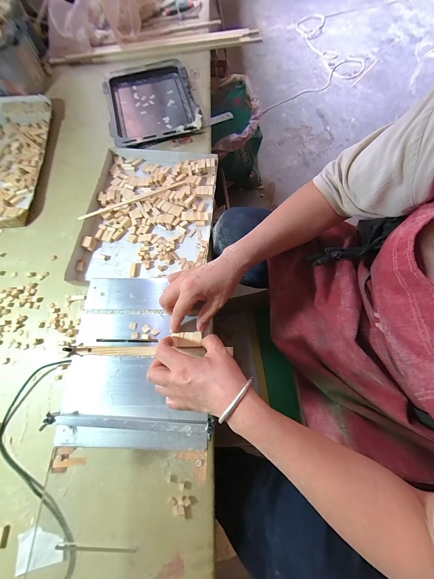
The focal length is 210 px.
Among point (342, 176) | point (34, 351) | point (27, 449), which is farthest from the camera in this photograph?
point (34, 351)

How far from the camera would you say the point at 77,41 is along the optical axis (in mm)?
717

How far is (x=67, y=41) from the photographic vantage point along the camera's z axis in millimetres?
713

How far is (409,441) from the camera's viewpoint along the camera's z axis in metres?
0.308

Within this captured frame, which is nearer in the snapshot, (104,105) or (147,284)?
(147,284)

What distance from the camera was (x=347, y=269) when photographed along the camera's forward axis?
37.3 centimetres

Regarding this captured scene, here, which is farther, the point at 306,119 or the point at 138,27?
the point at 306,119

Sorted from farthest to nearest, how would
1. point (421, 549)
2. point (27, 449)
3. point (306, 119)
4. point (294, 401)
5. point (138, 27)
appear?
1. point (306, 119)
2. point (138, 27)
3. point (294, 401)
4. point (27, 449)
5. point (421, 549)

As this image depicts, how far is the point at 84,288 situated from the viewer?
0.491 metres

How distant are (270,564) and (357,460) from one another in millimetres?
224

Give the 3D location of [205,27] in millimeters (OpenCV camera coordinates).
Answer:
(-46, -1038, 829)

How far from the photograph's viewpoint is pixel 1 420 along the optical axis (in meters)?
0.405

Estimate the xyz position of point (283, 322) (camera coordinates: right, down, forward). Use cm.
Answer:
(14.2, 7.0, 44.5)

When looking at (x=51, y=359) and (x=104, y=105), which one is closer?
(x=51, y=359)

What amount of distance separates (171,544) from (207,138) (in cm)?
93.9

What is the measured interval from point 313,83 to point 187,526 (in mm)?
2856

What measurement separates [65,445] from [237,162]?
1.364 meters

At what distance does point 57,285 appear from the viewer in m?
0.495

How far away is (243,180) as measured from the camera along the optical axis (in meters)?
1.378

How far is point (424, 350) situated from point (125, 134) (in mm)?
861

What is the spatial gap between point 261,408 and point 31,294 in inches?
21.67

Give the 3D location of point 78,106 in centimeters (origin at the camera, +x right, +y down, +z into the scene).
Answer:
(-44.9, -59.2, 67.5)

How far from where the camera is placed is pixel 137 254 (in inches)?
19.92
